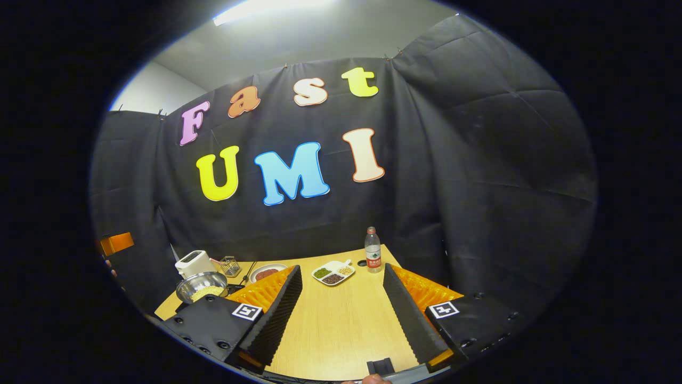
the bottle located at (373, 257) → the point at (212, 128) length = 47.4 inches
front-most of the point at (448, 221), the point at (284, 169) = The point at (448, 221)
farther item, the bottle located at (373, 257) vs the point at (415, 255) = The point at (415, 255)
